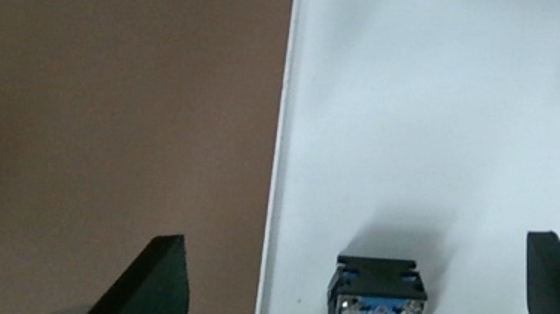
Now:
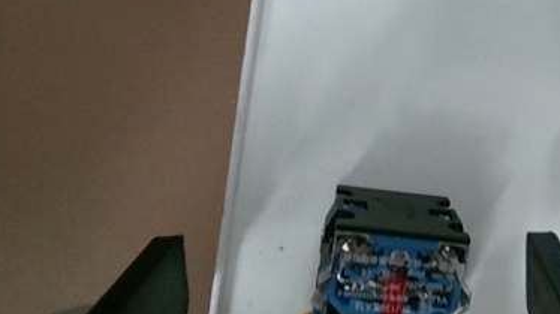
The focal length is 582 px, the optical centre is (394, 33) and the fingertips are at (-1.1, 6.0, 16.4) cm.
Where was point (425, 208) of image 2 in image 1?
[399, 272]
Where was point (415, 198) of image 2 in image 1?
[391, 263]
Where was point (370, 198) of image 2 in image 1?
[360, 266]
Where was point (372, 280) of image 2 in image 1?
out of view
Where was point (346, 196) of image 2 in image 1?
[344, 265]
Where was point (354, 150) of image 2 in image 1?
[348, 232]
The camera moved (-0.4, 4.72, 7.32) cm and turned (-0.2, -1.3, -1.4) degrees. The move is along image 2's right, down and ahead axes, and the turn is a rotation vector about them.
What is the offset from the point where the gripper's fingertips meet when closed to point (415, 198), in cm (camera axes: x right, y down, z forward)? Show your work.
Same point in image 1: (391, 263)
Lens distortion: small
Corrected for the turn = (391, 263) rotated by (0.2, 1.3, 1.4) degrees = (399, 261)
Disparity in y = 261 − 198 = 63 px
Pixels from centre = 261 − 33 = 228 px
Depth = (focal length × move down − pixels from centre × move ahead) / disparity = (582 × 4.72 − 228 × 7.32) / 63 = (2747.04 − 1668.96) / 63 = 1078.08 / 63 = 17.1 cm
Right of the camera = (x − centre x) × depth / focal length = (415 − 394) × 17.1 / 582 = 0.6 cm
Down from the camera = (y − centre y) × depth / focal length = (198 − 33) × 17.1 / 582 = 4.8 cm
From the fingertips = (right, down, depth) − fingertips = (0.6, 4.8, 17.1) − (-1.1, 6.0, 16.4) = (1.7, -1.2, 0.7) cm
Between the fingers? maybe
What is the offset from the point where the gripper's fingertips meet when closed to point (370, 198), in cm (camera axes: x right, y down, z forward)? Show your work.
Same point in image 1: (360, 266)
Lens distortion: small
Corrected for the turn = (360, 266) rotated by (0.2, 1.3, 1.4) degrees = (368, 263)
Disparity in y = 263 − 198 = 65 px
Pixels from centre = 263 − 33 = 230 px
Depth = (focal length × move down − pixels from centre × move ahead) / disparity = (582 × 4.72 − 230 × 7.32) / 65 = (2747.04 − 1683.6) / 65 = 1063.44 / 65 = 16.4 cm
Right of the camera = (x − centre x) × depth / focal length = (370 − 394) × 16.4 / 582 = -0.7 cm
Down from the camera = (y − centre y) × depth / focal length = (198 − 33) × 16.4 / 582 = 4.6 cm
From the fingertips = (right, down, depth) − fingertips = (-0.7, 4.6, 16.4) − (-1.1, 6.0, 16.4) = (0.4, -1.4, 0.0) cm
Between the fingers? maybe
